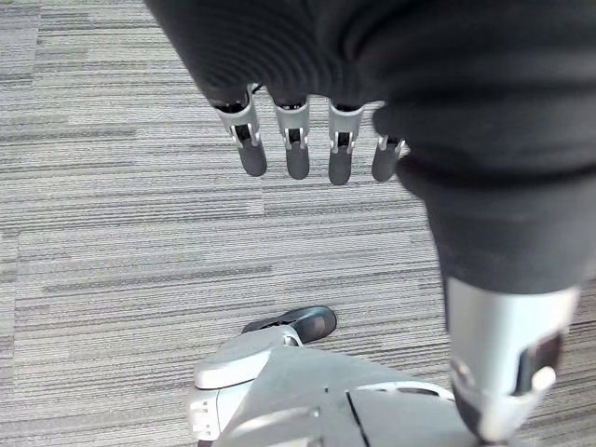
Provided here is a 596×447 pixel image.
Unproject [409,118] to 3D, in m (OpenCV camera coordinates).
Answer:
(0.022, -0.025, 0.061)

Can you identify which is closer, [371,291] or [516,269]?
[516,269]

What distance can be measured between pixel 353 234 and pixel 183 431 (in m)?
0.552

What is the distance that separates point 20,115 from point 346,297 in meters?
0.848

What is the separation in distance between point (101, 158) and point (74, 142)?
72 mm

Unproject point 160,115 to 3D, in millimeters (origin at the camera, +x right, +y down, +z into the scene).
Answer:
(-339, -295, 689)

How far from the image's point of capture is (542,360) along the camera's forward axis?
76 millimetres

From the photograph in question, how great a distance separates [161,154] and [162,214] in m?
0.143

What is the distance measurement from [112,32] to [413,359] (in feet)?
3.459

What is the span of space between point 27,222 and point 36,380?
329 mm

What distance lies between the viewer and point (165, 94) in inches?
27.48

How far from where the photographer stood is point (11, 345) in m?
0.590

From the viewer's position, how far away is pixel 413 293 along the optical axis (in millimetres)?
683

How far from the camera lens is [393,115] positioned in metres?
0.066

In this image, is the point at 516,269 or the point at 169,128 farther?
the point at 169,128

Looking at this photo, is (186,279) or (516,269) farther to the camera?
(186,279)

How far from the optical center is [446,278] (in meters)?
0.069

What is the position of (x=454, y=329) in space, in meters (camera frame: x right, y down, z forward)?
(0.037, 0.022, 0.071)

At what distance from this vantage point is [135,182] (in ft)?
2.158

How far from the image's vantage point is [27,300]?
60.4cm

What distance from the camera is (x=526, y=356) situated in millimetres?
66
